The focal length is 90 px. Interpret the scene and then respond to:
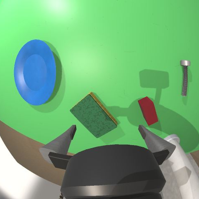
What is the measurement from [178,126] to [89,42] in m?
0.387

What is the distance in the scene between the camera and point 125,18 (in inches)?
6.48

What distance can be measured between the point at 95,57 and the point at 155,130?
0.281 m

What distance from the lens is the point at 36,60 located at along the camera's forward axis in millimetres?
225

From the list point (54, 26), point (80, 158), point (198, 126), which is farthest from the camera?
point (198, 126)

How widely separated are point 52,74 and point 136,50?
0.223 meters

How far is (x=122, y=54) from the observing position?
19.9 centimetres

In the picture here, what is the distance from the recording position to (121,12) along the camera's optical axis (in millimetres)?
159

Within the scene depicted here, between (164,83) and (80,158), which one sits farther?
(164,83)

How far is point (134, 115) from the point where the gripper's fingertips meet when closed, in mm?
136

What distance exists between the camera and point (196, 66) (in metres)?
0.165

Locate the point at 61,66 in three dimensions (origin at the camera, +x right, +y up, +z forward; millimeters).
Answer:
(-104, 88, 228)

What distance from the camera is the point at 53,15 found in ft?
0.580

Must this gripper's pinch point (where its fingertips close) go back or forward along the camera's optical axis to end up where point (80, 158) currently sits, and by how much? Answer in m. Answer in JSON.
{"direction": "back", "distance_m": 0.086}

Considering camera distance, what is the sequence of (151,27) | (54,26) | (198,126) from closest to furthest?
(151,27)
(54,26)
(198,126)

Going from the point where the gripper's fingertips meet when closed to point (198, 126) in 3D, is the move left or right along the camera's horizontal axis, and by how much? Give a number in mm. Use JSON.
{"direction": "right", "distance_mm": 411}

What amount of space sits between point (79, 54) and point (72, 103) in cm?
13.5

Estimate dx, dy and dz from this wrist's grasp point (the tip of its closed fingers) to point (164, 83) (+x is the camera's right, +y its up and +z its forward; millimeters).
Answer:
(157, 86, 67)

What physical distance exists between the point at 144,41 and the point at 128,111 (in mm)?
189

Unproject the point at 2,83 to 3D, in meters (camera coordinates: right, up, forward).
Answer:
(-0.494, 0.080, 0.286)

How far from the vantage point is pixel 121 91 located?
22.9cm

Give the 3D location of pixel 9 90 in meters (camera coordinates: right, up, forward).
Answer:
(-0.416, 0.042, 0.288)

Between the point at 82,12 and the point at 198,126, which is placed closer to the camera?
the point at 82,12

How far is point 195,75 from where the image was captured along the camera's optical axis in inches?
6.87

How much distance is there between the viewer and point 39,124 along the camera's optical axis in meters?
0.311

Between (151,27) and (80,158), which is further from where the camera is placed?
(151,27)

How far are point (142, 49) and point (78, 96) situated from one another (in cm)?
20.6
